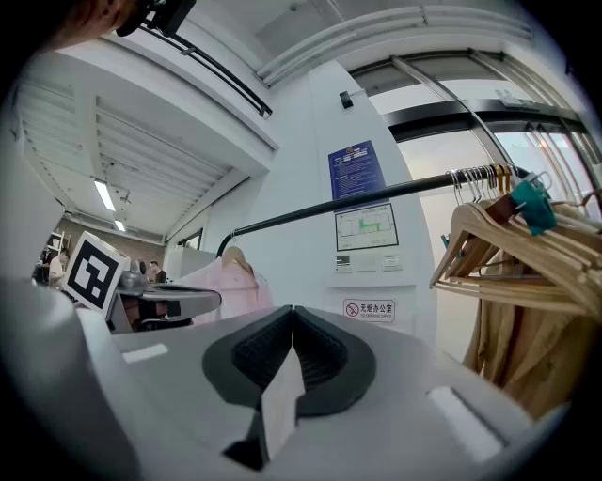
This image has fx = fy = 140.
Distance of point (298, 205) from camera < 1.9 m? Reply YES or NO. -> YES
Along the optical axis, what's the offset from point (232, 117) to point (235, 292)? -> -0.487 m
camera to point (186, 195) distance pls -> 2.016 m
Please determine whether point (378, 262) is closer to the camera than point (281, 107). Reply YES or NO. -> YES
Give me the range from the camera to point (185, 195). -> 2.015 m
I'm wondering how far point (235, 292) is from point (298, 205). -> 0.684 m
